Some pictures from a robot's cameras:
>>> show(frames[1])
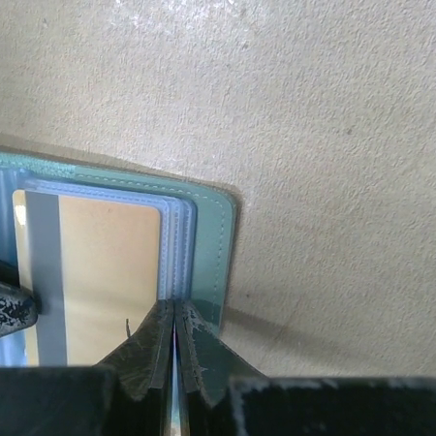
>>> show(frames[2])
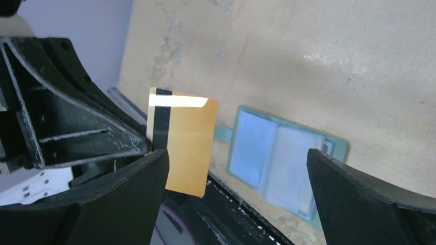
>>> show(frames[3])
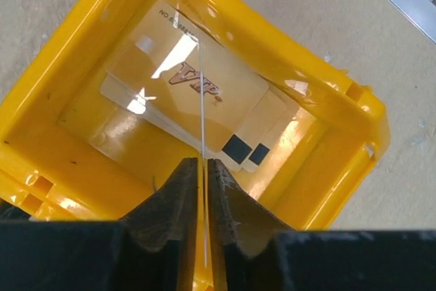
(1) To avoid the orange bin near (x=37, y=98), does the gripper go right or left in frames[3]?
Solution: right
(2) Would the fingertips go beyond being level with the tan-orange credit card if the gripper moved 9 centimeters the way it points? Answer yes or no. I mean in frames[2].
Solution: yes
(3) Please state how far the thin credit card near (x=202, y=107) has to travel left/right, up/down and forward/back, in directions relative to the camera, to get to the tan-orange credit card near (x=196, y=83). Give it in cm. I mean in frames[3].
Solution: 0.4 centimeters to the left, 1.4 centimeters up, 0.2 centimeters back
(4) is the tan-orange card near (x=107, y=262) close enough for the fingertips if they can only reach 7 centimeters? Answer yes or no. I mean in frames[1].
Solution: yes
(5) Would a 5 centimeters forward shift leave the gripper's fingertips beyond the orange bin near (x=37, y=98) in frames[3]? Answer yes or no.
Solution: yes
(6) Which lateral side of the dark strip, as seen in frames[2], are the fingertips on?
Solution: right
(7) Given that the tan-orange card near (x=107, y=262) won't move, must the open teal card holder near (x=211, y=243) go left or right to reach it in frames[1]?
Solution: left
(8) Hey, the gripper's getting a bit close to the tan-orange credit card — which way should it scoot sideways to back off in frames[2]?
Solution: right
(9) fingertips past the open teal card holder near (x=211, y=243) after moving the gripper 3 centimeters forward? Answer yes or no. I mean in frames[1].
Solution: yes
